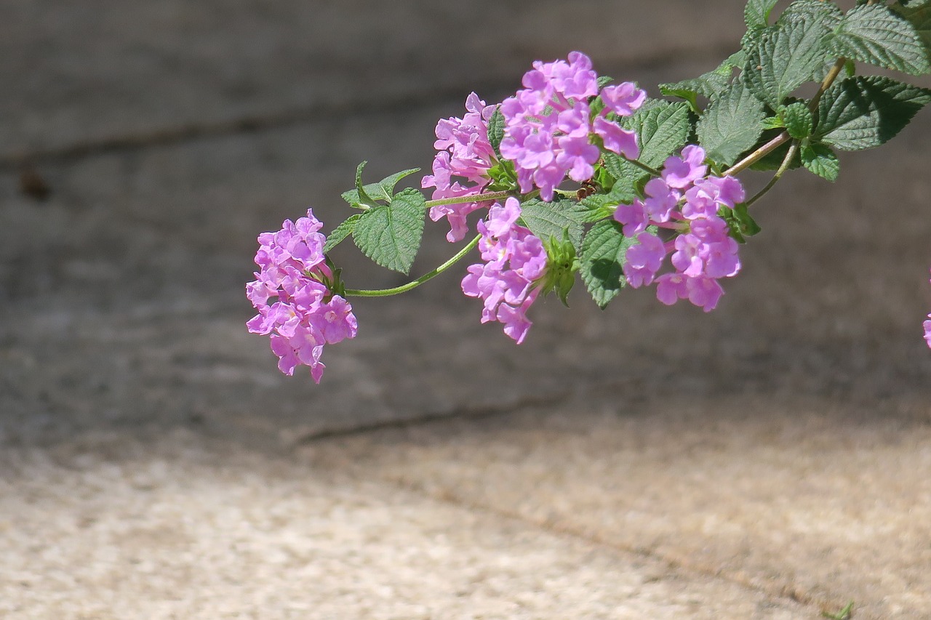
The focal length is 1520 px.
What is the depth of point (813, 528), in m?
0.383
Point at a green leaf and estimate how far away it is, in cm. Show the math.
Pixel: (787, 55)
Opposite edges: (755, 94), (828, 3)
Apparent size = √((828 - 755)² + (94 - 3)²) = 117 px
Physical size ≈ 2.2 cm
Depth = focal length · physical size / apparent size = 1520 · 2.2 / 117 = 28.6 cm
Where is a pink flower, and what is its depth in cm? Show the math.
Pixel: (298, 296)
Opposite edges: (285, 219), (316, 381)
Apparent size = √((316 - 285)² + (381 - 219)²) = 165 px
Physical size ≈ 3.0 cm
Depth = focal length · physical size / apparent size = 1520 · 3.0 / 165 = 27.6 cm
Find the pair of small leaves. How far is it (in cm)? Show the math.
Pixel: (384, 222)
Opposite edges: (364, 162), (394, 270)
Apparent size = √((394 - 364)² + (270 - 162)²) = 112 px
Physical size ≈ 2.1 cm
Depth = focal length · physical size / apparent size = 1520 · 2.1 / 112 = 28.5 cm
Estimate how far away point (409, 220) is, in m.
0.281
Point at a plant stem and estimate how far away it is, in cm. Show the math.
Pixel: (419, 279)
Opposite edges: (346, 296), (481, 238)
Apparent size = √((481 - 346)² + (296 - 238)²) = 147 px
Physical size ≈ 2.7 cm
Depth = focal length · physical size / apparent size = 1520 · 2.7 / 147 = 27.9 cm
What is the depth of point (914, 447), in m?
0.427
